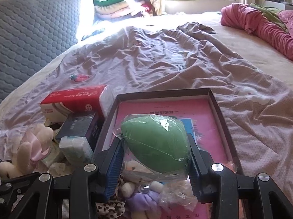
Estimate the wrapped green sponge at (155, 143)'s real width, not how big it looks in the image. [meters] Just about 0.042 m.
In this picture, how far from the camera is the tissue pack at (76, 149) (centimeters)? Estimated at 21.8 cm.
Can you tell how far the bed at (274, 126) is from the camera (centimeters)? About 26.3 cm.
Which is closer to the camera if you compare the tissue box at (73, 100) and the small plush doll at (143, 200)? That would be the small plush doll.
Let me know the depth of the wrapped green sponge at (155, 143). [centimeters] Looks like 9.7 cm.
